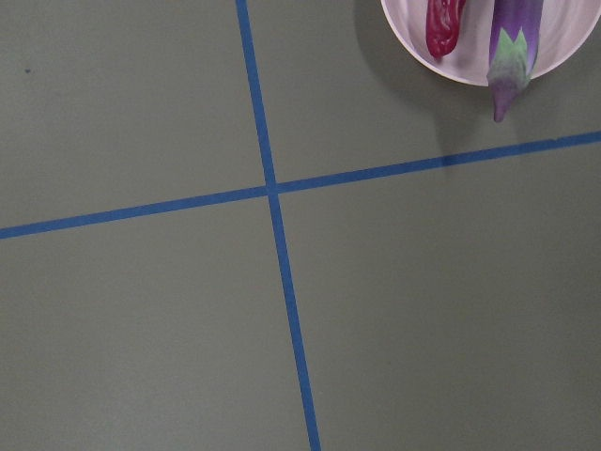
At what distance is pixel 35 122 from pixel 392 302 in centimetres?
39.4

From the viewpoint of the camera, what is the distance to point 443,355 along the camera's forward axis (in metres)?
0.422

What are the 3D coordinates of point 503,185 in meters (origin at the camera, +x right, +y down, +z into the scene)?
(0.192, -0.040, 0.413)

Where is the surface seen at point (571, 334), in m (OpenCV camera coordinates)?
(0.259, 0.102, 0.415)

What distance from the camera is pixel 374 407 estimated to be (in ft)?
1.403

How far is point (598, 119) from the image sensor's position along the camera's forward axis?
406 millimetres

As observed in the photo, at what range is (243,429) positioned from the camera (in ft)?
1.428

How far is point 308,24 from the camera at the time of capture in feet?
1.363

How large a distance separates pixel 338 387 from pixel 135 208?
0.267m

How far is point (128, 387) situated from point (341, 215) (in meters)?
0.275

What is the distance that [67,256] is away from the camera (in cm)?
43.6

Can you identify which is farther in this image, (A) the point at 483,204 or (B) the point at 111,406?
(B) the point at 111,406

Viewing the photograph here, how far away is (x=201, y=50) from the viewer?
42.1 centimetres

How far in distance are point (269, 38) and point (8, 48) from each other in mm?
261

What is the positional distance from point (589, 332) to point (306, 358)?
271mm

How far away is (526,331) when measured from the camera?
1.368ft

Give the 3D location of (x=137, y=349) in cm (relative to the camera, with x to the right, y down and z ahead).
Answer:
(-16.3, 12.3, 43.7)

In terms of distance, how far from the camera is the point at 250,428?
43.5cm

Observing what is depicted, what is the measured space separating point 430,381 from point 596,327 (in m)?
0.165
